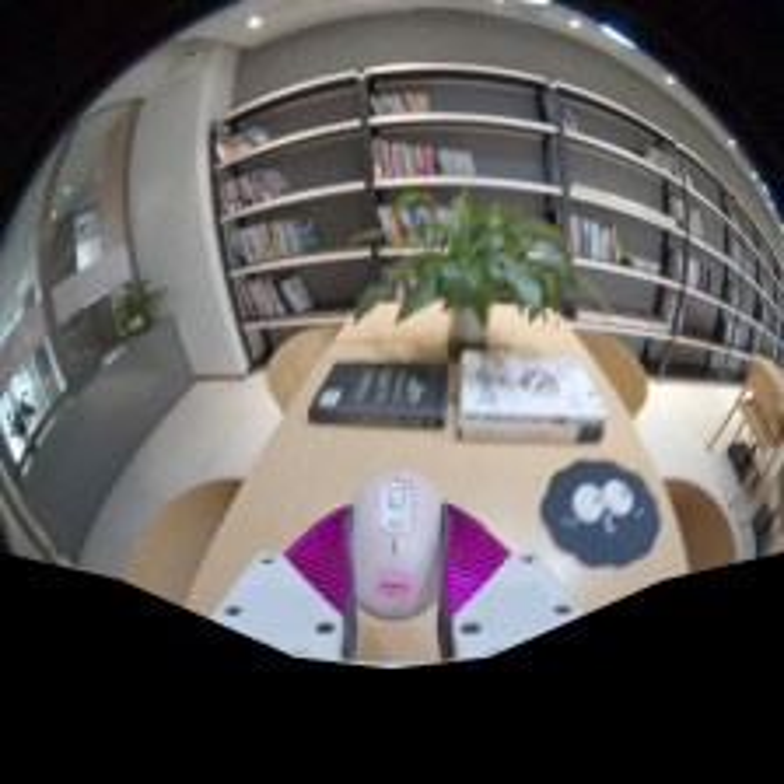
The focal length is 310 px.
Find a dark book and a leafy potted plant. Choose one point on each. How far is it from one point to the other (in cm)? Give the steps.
Dark book: at (386, 397), depth ~ 55.6 cm
Leafy potted plant: at (481, 260), depth ~ 48.6 cm
Difference across the image ~ 29.0 cm
Depth difference = 55.6 - 48.6 = 7.0 cm
Distance = sqrt(difference across the image**2 + depth difference**2) = sqrt(29.0**2 + 7.0**2) = 29.8 cm
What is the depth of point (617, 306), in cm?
183.0
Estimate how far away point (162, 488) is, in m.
1.363
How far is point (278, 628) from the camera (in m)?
0.061
